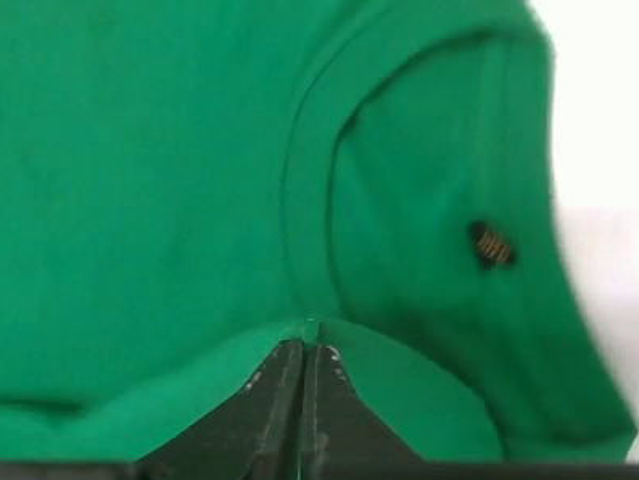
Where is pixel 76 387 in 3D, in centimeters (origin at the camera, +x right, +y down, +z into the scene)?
(-12.2, 7.4, 31.1)

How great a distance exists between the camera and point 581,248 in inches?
8.25

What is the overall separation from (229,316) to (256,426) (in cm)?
17.6

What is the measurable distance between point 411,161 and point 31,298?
0.203 meters

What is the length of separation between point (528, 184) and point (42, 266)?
0.224m

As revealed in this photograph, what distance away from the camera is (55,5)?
0.884 ft

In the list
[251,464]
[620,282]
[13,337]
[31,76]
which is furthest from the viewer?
[13,337]

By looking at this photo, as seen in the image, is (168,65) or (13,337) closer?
(168,65)

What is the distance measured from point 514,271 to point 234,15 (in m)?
0.138

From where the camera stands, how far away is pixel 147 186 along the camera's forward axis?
268 mm

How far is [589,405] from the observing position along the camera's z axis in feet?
0.709

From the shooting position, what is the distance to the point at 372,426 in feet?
0.302

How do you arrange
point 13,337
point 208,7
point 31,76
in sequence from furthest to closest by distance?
1. point 13,337
2. point 31,76
3. point 208,7

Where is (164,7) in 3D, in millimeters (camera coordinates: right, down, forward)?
(-59, -89, 250)

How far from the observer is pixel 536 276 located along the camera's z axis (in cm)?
21.5

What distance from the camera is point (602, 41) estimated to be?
195 mm

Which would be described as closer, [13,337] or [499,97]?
[499,97]

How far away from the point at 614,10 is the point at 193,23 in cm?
14.7

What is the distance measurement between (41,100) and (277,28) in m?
0.117

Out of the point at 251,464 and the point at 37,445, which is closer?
the point at 251,464

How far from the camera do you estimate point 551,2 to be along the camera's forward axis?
0.199 m

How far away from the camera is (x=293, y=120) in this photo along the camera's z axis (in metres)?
0.236

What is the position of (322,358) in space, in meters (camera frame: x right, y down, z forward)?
(0.001, 0.025, 0.131)
